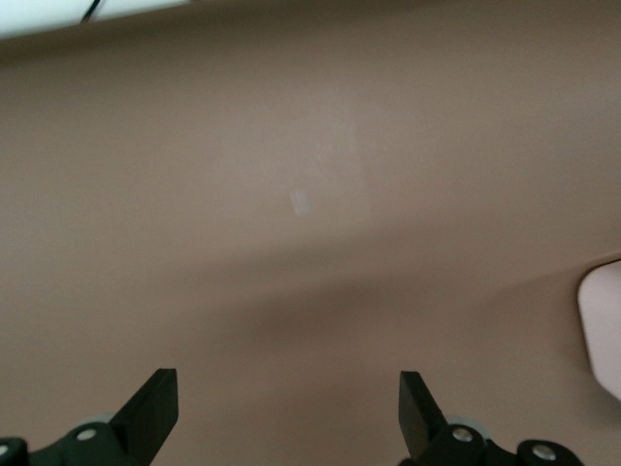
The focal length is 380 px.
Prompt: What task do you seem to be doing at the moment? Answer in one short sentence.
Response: No clear task is visible, as my gripper is open over a brown surface with nothing between its fingers.

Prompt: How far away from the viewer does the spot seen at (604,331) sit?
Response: That's 44.3 centimetres.

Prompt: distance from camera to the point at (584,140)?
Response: 43.4 centimetres, roughly.

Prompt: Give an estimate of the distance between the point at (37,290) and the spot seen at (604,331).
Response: Somewhere around 68.4 centimetres.

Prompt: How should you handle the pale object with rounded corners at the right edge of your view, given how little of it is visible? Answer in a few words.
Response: Bring it fully into view first.

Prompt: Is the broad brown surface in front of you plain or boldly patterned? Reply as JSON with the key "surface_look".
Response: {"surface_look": "plain"}

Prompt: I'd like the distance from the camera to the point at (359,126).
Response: Somewhere near 43.3 centimetres.

